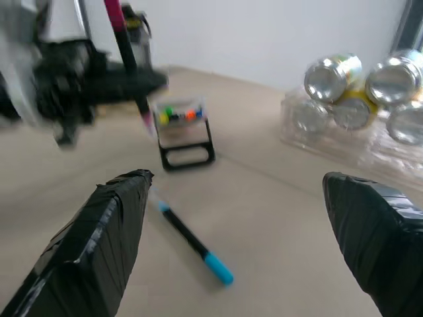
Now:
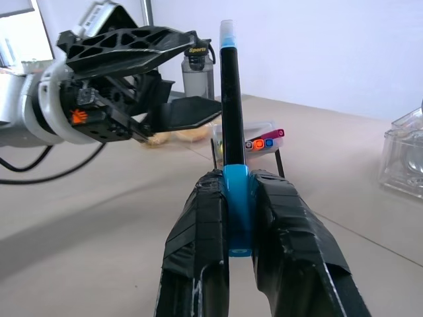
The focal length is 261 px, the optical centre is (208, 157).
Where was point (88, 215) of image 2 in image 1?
[54, 179]
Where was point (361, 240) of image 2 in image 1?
[264, 176]
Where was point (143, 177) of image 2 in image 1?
[96, 146]
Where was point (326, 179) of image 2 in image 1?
[244, 138]
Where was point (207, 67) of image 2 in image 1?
[143, 40]
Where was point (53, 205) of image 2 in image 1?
[16, 175]
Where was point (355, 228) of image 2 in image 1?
[260, 169]
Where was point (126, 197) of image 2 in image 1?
[85, 162]
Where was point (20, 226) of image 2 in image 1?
out of view
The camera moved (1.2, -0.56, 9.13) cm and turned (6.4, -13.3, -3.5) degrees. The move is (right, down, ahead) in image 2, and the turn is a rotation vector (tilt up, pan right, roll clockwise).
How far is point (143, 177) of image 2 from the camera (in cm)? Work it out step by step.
In image 1: (96, 146)
Lens distortion: small
Corrected for the turn = (96, 146) rotated by (-6.4, 13.3, 3.5) degrees = (162, 170)
Disparity in x = 162 − 143 = 19 px
Pixels from centre = 162 − 208 = -46 px
Depth = (focal length × move right − pixels from centre × move ahead) ÷ disparity = (261 × 1.2 − (-46) × 9.13) ÷ 19 = (313.2 − (-419.98)) ÷ 19 = 733.18 ÷ 19 = 38.6 cm
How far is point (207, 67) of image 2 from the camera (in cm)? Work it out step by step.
In image 1: (143, 40)
Lens distortion: small
Corrected for the turn = (143, 40) rotated by (-6.4, 13.3, 3.5) degrees = (212, 74)
Disparity in y = 74 − 67 = 7 px, too small to triangulate
Depth ≈ 71.9 cm
